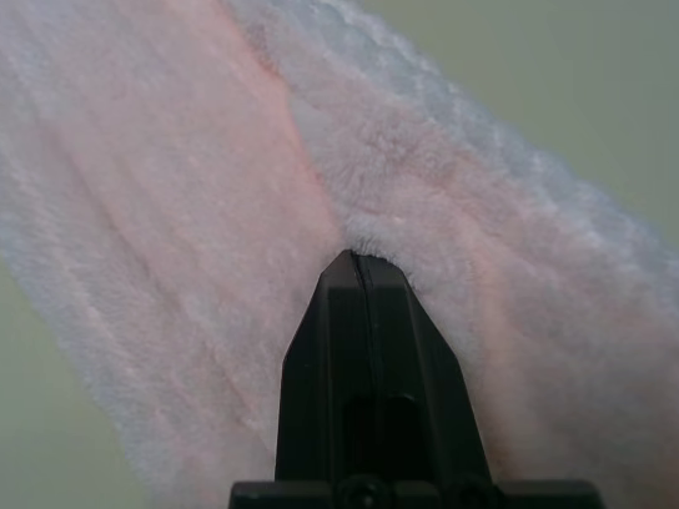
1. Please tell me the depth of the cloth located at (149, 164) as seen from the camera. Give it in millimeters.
144 millimeters.
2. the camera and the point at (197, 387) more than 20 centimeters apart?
No.
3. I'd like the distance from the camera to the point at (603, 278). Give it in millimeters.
116 millimeters.
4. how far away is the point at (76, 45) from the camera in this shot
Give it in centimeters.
15.2 centimeters.
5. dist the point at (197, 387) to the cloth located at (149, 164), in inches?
2.6 inches.
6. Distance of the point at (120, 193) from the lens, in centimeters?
14.5 centimeters.
